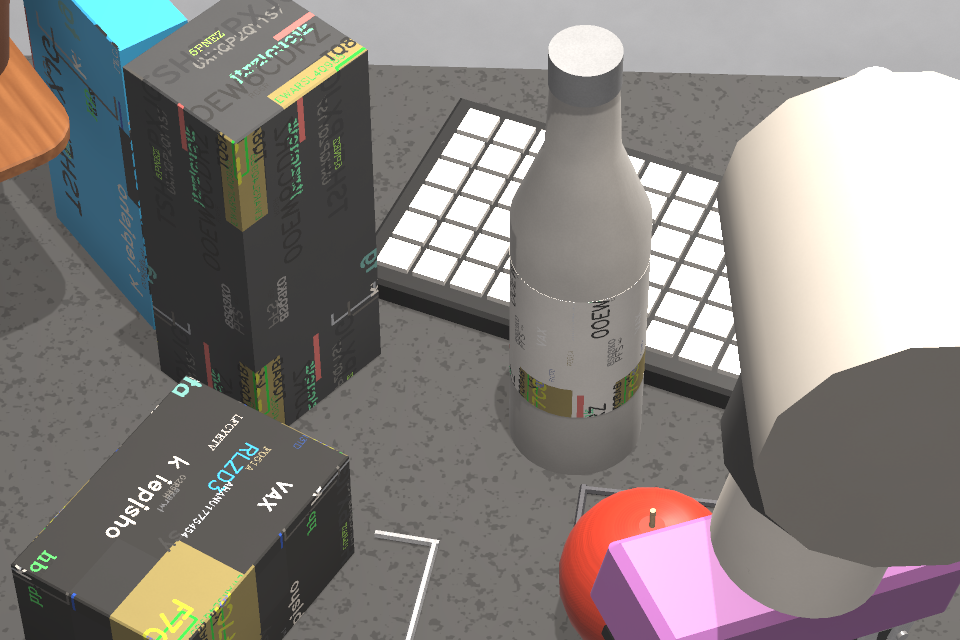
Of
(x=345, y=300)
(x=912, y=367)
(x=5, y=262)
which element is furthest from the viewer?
(x=5, y=262)

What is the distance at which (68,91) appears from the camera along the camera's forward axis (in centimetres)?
136.4

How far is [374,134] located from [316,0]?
0.500 metres

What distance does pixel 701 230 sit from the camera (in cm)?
143.4

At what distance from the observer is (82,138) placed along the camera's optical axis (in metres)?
1.378

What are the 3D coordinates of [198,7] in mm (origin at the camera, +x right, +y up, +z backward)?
(-185, 206, -1995)

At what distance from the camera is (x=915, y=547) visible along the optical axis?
94.3cm

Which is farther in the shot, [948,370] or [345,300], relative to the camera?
[345,300]

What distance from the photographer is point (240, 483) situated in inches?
49.92

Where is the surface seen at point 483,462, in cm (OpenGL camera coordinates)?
(0.2, -6.4, -136.2)

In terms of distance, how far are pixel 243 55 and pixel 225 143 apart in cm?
4.8

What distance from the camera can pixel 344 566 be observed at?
4.343ft

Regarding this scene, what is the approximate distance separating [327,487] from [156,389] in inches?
5.98

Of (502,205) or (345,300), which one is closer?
(345,300)

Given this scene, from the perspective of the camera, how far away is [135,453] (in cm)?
127.9

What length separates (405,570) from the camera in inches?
52.05

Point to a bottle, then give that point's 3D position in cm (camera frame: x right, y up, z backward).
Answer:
(579, 271), at (4.1, 2.0, -125.8)

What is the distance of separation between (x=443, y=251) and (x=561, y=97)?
0.762ft
